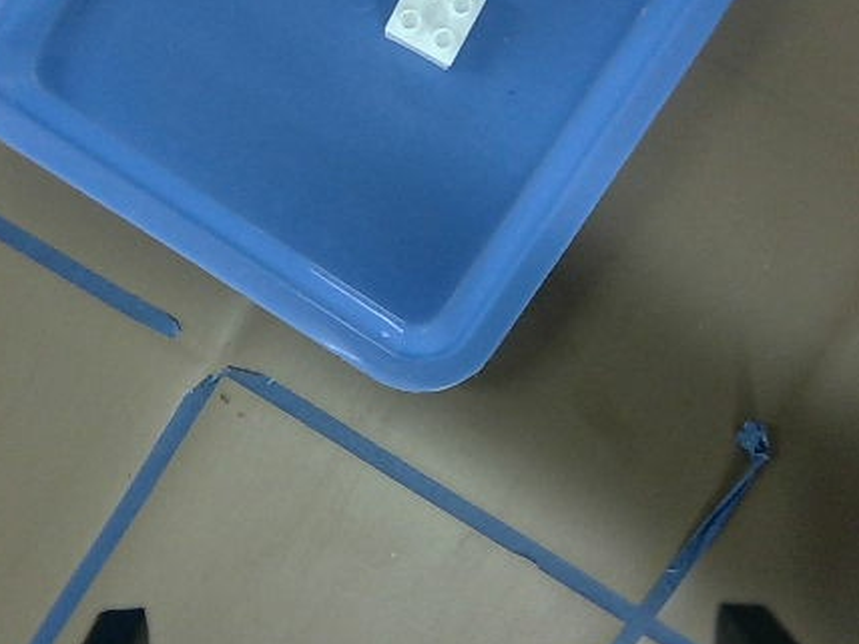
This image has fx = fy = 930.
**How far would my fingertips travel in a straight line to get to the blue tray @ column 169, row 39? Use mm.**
322 mm

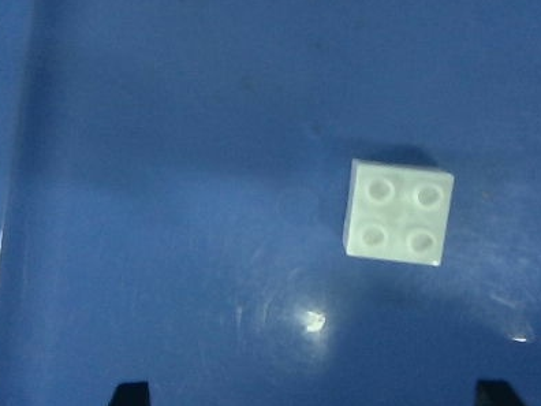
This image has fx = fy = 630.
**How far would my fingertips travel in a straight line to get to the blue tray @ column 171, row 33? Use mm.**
137 mm

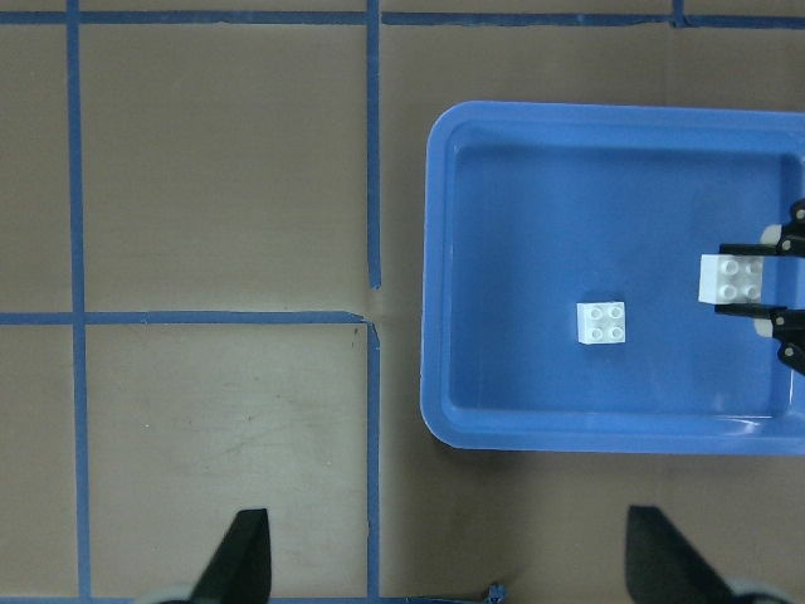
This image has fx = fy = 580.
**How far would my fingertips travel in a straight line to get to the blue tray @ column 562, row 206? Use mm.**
365 mm

